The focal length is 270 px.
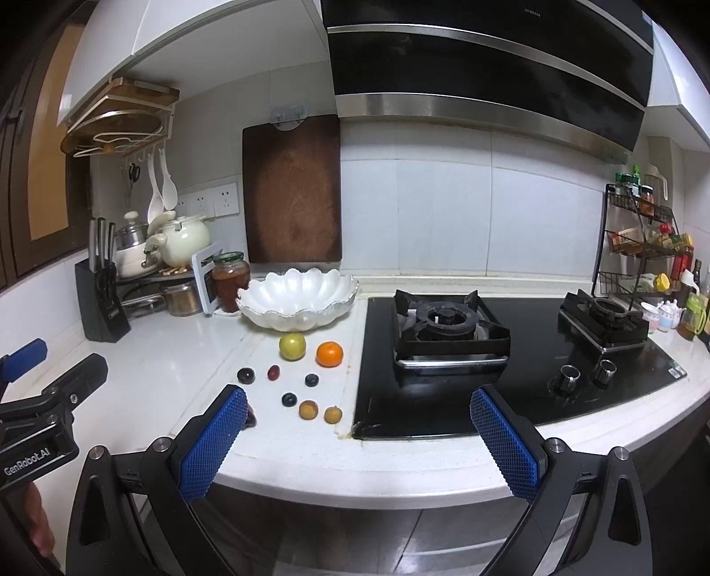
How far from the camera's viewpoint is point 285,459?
0.278m

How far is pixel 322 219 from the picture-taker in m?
0.665

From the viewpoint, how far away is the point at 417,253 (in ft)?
2.351

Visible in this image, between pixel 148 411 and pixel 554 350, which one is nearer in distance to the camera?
pixel 148 411

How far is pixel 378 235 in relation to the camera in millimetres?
705

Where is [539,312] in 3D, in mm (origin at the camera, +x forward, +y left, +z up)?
(592, -462, -19)

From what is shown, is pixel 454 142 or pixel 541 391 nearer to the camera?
pixel 541 391

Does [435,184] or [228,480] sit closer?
[228,480]

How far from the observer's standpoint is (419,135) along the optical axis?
0.584 metres

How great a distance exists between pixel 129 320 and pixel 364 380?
2.505 feet

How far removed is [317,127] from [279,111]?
0.134m

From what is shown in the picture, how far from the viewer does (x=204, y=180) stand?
0.660 m

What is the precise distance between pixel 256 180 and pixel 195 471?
0.722 metres

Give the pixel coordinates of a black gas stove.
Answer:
(451, 328)

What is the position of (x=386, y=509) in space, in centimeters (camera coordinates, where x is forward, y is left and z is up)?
(24.1, -3.0, -22.8)

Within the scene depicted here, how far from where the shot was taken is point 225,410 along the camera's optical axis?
3.36 inches

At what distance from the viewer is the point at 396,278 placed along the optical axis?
2.410 ft

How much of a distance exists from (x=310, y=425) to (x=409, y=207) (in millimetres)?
564
